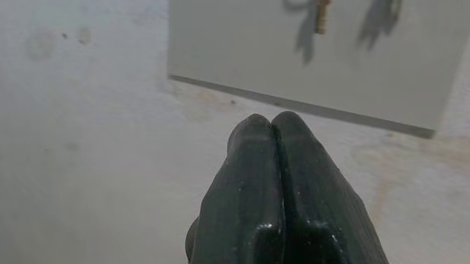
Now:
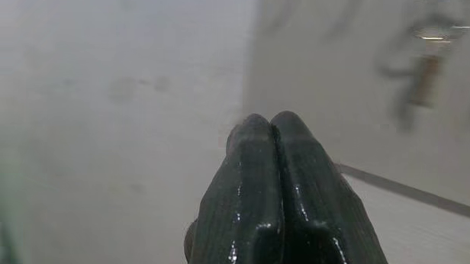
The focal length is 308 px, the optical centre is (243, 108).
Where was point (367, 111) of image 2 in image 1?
[277, 42]
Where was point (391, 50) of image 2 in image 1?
out of view
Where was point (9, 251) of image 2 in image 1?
out of view
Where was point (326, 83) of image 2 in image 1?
[240, 20]
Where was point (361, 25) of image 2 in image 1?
out of view
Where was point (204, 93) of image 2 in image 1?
[128, 41]
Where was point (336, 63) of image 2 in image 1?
[248, 0]
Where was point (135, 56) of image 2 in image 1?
[48, 9]
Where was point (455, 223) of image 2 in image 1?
[348, 127]
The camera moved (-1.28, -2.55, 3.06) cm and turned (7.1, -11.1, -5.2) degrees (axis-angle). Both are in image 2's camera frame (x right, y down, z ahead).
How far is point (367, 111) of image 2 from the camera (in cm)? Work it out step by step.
Match in image 1: (277, 42)
Lens distortion: small
Without the rotation = (277, 42) rotated by (-7.1, 11.1, 5.2) degrees = (343, 85)
Disparity in y = 85 - 111 = -26 px
Pixels from centre = 85 - 108 = -23 px
Depth = (focal length · move down - pixels from centre · move ahead) / disparity = (308 · (-2.55) - (-23) · 3.06) / (-26) = (-785.4 - (-70.38)) / (-26) = -715.02 / (-26) = 27.5 cm
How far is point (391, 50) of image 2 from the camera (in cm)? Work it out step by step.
Match in image 1: out of view, so can't triangulate
Depth ≈ 25.5 cm
